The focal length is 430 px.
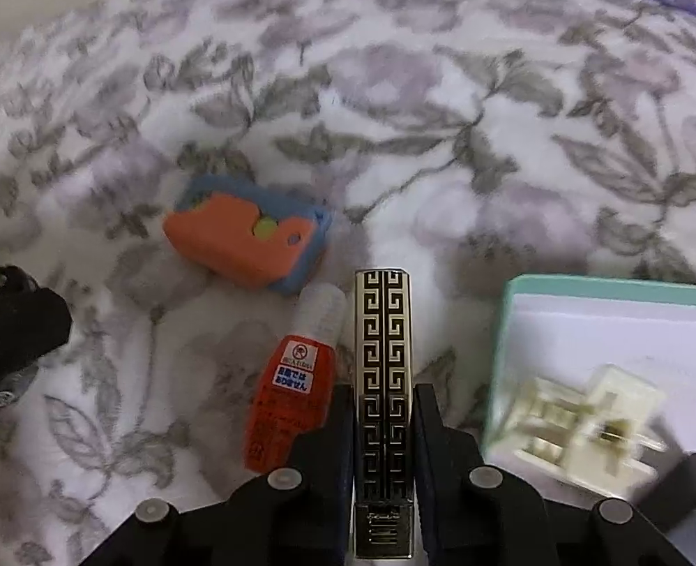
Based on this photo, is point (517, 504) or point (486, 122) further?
point (486, 122)

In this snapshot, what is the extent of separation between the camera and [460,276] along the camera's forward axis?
16.9 centimetres

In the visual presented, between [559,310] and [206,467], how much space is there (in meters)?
0.155

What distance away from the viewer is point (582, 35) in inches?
8.35

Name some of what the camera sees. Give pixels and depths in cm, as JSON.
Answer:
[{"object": "lighter", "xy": [384, 366], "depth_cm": 11.6}, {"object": "box", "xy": [693, 289], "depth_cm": 12.1}, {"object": "glue bottle", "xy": [296, 387], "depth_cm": 14.5}, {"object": "white cloth", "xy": [449, 143], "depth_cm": 19.3}]

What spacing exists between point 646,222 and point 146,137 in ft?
0.870

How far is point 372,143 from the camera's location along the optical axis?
19.8 cm

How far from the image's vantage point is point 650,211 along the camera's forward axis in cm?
16.3

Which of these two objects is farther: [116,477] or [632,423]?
[116,477]

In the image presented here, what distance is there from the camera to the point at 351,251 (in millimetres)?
181

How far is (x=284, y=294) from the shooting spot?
179 millimetres

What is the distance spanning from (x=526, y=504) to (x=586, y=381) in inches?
3.87

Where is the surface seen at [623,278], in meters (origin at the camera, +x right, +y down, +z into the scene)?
(0.117, -0.002, 0.156)

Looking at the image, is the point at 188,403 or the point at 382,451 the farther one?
the point at 188,403

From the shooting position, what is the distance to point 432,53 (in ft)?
0.670

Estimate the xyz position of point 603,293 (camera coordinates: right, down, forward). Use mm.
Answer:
(91, 4, 133)

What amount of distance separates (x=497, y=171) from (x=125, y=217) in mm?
195

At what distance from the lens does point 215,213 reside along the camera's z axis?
0.176 meters
